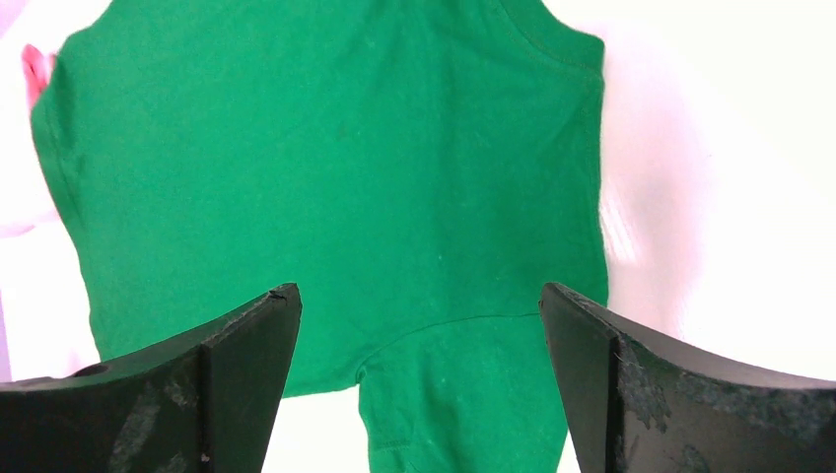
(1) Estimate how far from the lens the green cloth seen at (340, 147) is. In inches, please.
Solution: Around 13.2 inches.
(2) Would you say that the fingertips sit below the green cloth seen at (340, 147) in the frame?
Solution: Yes.
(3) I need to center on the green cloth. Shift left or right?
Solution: Left for the green cloth.
